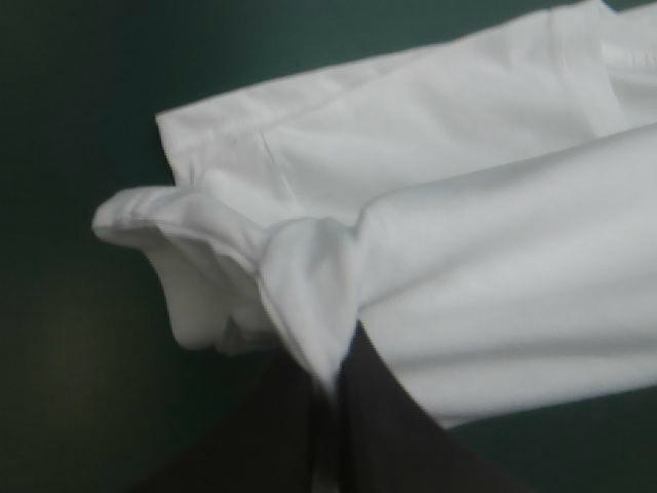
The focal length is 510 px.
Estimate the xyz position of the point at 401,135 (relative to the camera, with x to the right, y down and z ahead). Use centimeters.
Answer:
(4.1, -4.6, 26.8)

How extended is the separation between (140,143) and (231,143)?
50 mm

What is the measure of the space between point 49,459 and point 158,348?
7.7 centimetres

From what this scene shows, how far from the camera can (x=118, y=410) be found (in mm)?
267

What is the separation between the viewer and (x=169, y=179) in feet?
0.881

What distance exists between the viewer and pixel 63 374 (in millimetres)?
264

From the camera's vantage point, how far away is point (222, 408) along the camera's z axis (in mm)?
271

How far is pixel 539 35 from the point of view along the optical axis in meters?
0.278

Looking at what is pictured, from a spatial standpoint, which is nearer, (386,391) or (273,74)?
(386,391)

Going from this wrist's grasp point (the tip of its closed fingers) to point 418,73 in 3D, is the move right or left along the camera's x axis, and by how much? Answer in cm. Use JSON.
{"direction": "right", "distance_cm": 4.8}

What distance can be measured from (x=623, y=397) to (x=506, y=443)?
7.1 cm

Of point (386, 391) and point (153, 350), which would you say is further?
point (153, 350)

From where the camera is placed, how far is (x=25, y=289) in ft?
0.864

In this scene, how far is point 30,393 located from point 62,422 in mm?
22

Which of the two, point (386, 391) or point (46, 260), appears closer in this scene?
point (386, 391)

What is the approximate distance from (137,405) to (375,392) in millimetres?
223

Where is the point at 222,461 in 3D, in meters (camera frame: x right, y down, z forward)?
(-0.013, 0.030, 0.064)

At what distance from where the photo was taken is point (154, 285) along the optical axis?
0.269m

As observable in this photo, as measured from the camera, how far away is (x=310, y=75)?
0.267 metres

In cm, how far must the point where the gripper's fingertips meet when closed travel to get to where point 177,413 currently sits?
18.2

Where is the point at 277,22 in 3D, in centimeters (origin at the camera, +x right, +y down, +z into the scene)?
(-2.5, -10.7, 27.3)

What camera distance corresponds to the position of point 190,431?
10.63 inches

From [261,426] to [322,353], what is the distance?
1.02 inches

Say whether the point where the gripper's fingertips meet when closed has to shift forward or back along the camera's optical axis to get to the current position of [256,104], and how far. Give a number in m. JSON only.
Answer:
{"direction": "forward", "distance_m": 0.142}

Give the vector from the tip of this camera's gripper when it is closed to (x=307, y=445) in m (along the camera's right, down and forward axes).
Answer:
(-0.004, 0.000, -0.047)
